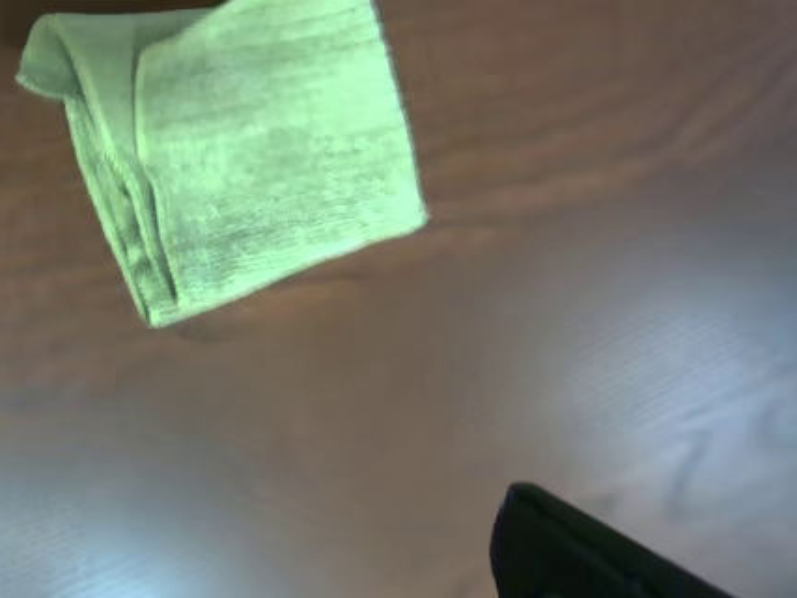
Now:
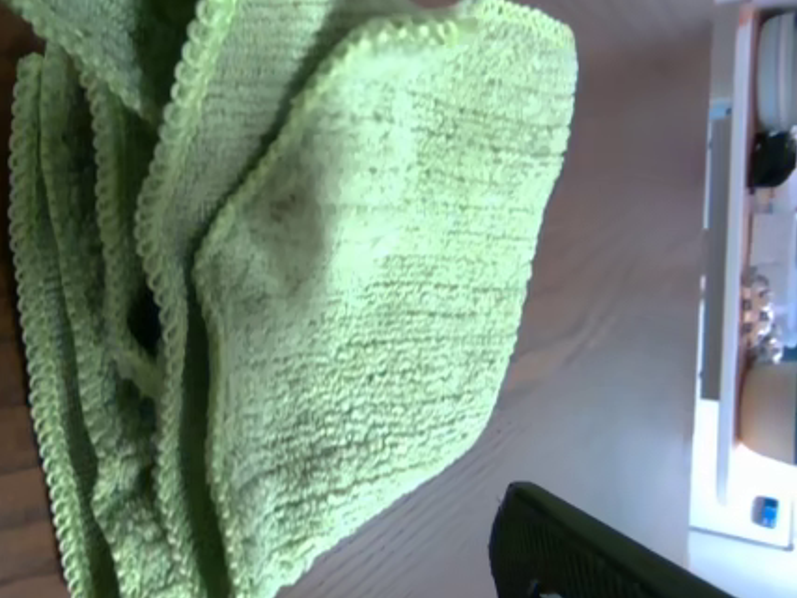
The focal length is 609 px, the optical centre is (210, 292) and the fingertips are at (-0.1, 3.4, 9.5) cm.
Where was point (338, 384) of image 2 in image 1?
[245, 203]
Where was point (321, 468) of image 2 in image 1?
[234, 244]
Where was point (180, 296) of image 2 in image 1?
[131, 178]
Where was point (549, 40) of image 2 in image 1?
out of view
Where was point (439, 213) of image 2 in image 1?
[292, 99]
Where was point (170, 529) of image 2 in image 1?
[155, 272]
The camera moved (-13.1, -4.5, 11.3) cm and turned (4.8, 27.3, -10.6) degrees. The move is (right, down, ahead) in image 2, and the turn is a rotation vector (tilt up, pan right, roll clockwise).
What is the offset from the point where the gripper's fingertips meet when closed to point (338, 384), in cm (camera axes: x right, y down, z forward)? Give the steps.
Same point in image 1: (245, 203)
Lens distortion: small
With the camera's turn undone = (245, 203) rotated by (-4.8, -27.3, 10.6) degrees = (-46, 230)
Shift in x = -46 - 338 = -384 px
Pixels from centre = -46 - 210 = -256 px
Depth = (focal length * move right - pixels from centre * move ahead) / shift = (609 * (-13.1) - (-256) * 11.3) / (-384) = (-7977.9 - (-2892.8)) / (-384) = -5085.1 / (-384) = 13.2 cm
Right of the camera = (x - centre x) * depth / focal length = (338 - 210) * 13.2 / 609 = 2.8 cm
Down from the camera = (y - centre y) * depth / focal length = (384 - 292) * 13.2 / 609 = 2.0 cm
From the fingertips = (right, down, depth) - fingertips = (2.8, 2.0, 13.2) - (-0.1, 3.4, 9.5) = (2.9, -1.4, 3.7) cm
Between the fingers? no
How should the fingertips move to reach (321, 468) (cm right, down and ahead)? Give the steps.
Same point in image 1: (234, 244)
Lens distortion: small
With the camera's turn undone = (234, 244) rotated by (-4.8, -27.3, 10.6) degrees = (-68, 270)
Shift in x = -68 - 321 = -389 px
Pixels from centre = -68 - 210 = -278 px
Depth = (focal length * move right - pixels from centre * move ahead) / shift = (609 * (-13.1) - (-278) * 11.3) / (-389) = (-7977.9 - (-3141.4)) / (-389) = -4836.5 / (-389) = 12.4 cm
Right of the camera = (x - centre x) * depth / focal length = (321 - 210) * 12.4 / 609 = 2.3 cm
Down from the camera = (y - centre y) * depth / focal length = (468 - 292) * 12.4 / 609 = 3.6 cm
From the fingertips = (right, down, depth) - fingertips = (2.3, 3.6, 12.4) - (-0.1, 3.4, 9.5) = (2.4, 0.2, 2.9) cm
Between the fingers? no
